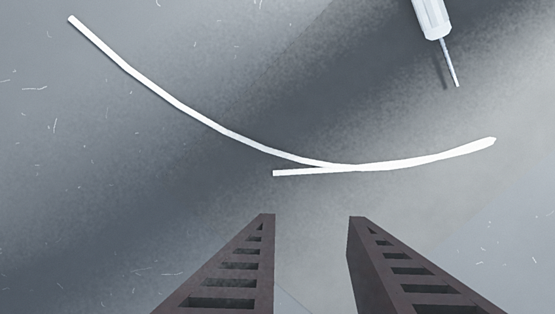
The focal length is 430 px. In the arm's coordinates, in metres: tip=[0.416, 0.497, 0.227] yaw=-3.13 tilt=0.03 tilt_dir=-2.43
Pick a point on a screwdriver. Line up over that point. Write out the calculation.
Screwdriver: pixel (435, 26)
Going straight down, the gripper lands at: (283, 86)
Gap right in the image ≈ 0.119 m
Gap up in the image ≈ 0.055 m
Image right, in the arm's axes = (cos(yaw), sin(yaw)) = (cos(-3.13), sin(-3.13)) = (-1.000, -0.012)
Image up, in the arm's axes = (-sin(yaw), cos(yaw)) = (0.012, -1.000)
Move = gap right × image right + gap up × image up = 0.119 × (-1.000, -0.012) + 0.055 × (0.012, -1.000) = (-0.118, -0.056) m
New position = tip + move = (0.416, 0.497) + (-0.118, -0.056) = (0.298, 0.441) m
Distance to move = √((-0.118)² + (-0.056)²) = 0.131 m
Lined up before moving (within 0.02 m)? 0.131 ≥ 0.02, so no
